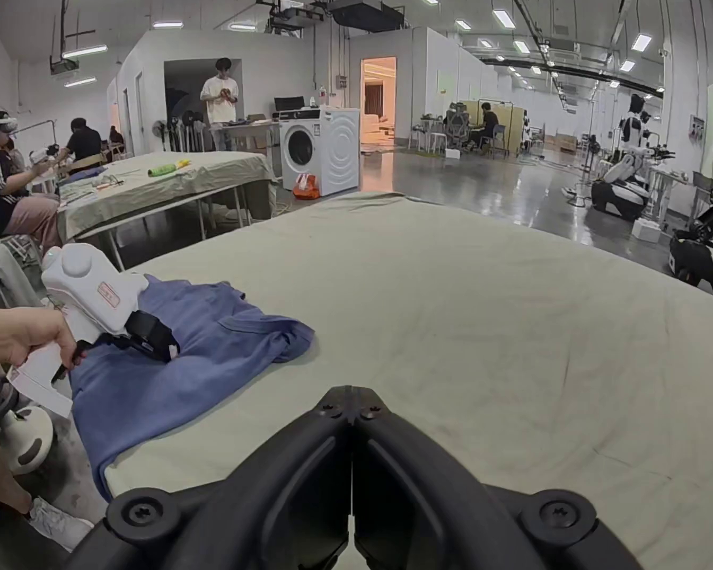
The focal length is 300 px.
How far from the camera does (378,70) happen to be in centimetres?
656.9

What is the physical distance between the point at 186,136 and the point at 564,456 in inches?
261.72

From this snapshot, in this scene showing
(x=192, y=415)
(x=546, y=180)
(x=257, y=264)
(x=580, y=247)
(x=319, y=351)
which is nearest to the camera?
(x=192, y=415)

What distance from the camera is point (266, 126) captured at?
9.036 feet

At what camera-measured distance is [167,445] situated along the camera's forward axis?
263mm

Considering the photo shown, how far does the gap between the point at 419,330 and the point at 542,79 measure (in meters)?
8.534

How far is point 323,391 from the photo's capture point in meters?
0.357

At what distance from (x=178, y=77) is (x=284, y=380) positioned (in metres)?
7.296

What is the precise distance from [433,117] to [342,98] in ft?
8.627

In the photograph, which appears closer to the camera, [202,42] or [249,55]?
[202,42]

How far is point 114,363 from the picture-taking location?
0.315 meters

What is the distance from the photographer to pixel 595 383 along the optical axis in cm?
33.7

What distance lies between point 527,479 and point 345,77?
8632mm

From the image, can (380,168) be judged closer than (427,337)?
No

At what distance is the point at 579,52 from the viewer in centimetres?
452.5

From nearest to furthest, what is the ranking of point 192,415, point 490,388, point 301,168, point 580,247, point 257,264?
point 192,415
point 490,388
point 257,264
point 580,247
point 301,168

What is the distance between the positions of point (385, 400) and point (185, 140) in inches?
253.82

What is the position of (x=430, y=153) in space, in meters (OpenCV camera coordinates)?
(1.544, -2.708, 5.756)

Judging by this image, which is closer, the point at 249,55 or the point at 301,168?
the point at 301,168

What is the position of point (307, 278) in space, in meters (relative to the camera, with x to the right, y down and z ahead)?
(-0.097, -0.013, 0.597)

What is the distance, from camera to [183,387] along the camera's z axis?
31.3 cm

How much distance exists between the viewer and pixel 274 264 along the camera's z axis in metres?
0.650

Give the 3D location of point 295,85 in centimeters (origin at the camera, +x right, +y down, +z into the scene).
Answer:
(-156.1, -504.9, 645.0)
